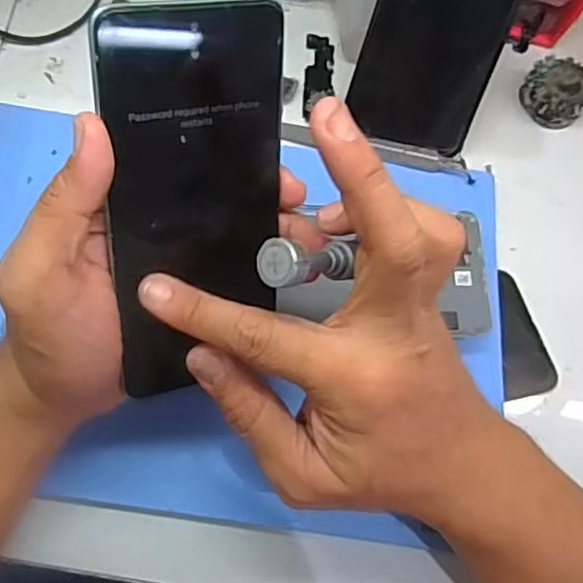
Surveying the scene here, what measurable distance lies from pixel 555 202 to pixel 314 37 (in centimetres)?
19.0

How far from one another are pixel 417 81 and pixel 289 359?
0.234 metres

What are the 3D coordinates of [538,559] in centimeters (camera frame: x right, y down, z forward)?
(9.6, 10.6, 28.3)

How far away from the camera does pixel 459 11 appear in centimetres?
38.5

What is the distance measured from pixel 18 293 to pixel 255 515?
0.563 ft

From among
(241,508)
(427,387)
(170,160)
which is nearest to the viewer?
(427,387)

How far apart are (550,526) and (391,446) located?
79 millimetres

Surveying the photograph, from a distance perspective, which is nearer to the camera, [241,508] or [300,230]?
[300,230]

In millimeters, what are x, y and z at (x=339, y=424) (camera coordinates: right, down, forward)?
(16, 49, 253)

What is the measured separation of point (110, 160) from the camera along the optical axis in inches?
8.99

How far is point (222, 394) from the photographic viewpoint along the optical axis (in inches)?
10.39

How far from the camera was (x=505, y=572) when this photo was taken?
0.956ft

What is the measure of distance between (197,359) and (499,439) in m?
0.131

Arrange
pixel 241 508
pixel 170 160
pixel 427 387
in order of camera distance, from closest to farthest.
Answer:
pixel 427 387 → pixel 170 160 → pixel 241 508

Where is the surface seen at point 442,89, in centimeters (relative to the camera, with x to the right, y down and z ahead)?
(8.9, -12.4, 40.5)

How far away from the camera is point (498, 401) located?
372 millimetres

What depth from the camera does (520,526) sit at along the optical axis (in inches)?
11.06

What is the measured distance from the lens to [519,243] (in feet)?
1.370

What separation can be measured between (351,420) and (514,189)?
0.807ft

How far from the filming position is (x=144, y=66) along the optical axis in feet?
0.947

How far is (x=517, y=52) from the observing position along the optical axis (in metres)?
0.469

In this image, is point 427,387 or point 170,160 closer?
point 427,387
